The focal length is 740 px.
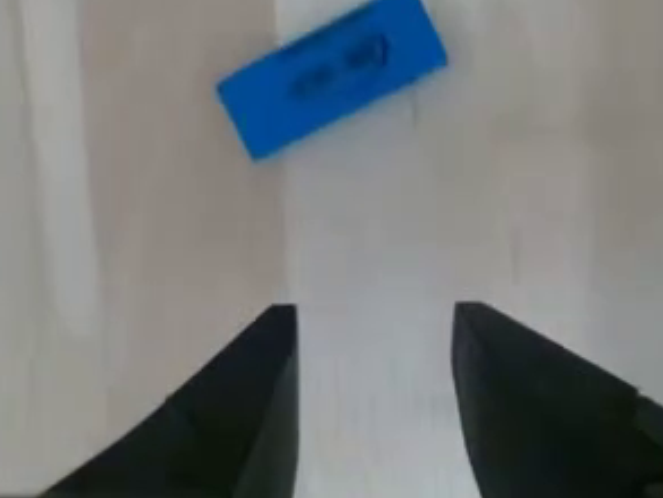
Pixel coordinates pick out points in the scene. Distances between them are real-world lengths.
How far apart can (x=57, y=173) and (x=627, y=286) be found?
0.137 m

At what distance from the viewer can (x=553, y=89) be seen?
0.162 metres

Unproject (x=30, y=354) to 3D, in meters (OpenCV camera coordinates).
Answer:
(-0.076, 0.027, 0.183)

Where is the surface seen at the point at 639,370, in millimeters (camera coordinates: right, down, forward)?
(71, 28, 173)

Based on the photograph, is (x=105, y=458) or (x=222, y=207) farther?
(x=222, y=207)

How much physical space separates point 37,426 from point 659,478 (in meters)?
0.164

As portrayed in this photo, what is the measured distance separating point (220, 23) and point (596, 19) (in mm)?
83

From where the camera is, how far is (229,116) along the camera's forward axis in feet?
0.549

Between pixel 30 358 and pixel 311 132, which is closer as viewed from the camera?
pixel 311 132

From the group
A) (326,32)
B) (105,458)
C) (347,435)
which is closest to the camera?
(105,458)

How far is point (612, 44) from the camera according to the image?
0.159m

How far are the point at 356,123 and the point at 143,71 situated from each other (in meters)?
0.051

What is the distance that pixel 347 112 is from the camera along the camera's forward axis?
0.160 meters

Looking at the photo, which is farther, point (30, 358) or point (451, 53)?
point (30, 358)

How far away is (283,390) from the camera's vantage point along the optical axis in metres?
0.085

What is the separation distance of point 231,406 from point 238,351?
15mm

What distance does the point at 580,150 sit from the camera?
16.4 cm

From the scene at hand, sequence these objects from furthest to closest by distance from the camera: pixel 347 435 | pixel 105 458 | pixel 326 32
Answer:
pixel 347 435 > pixel 326 32 > pixel 105 458

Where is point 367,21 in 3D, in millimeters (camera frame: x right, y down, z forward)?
(8, -49, 157)

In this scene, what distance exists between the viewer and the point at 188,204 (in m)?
0.173

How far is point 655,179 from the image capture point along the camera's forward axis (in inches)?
6.47

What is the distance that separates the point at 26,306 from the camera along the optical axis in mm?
181

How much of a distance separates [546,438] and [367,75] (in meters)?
0.102
